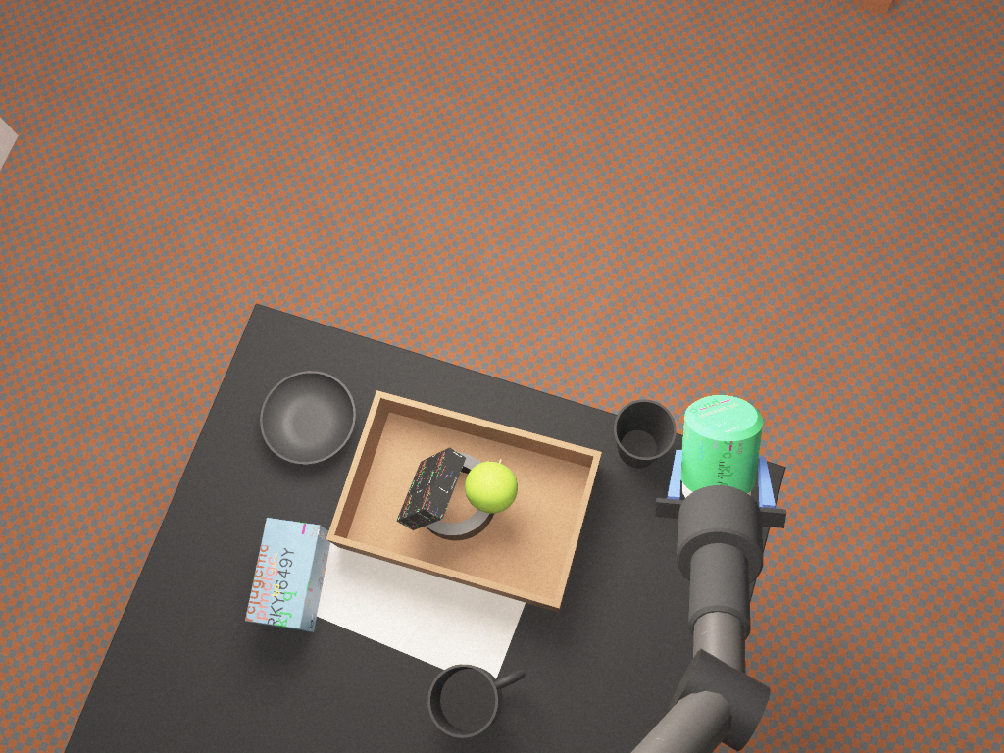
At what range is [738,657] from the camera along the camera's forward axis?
785 millimetres

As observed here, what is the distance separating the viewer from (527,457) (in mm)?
1367

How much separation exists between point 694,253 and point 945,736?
3.312 feet

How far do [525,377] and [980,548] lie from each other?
2.980ft

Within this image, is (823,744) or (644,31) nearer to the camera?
(823,744)

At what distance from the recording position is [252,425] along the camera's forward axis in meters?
1.402

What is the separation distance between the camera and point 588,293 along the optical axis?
208.4 cm

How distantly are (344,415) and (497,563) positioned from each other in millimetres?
287

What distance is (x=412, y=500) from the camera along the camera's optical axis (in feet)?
4.135

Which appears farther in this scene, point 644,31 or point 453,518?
point 644,31

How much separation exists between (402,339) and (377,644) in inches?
34.32

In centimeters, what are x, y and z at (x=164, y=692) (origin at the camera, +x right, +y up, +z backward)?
(-42.9, -40.2, -130.4)

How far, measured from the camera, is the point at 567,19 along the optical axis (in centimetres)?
227.5

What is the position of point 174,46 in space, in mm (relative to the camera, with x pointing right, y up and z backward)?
(-736, 740, -2303)

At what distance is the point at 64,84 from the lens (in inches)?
90.07

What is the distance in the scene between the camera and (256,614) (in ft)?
4.104
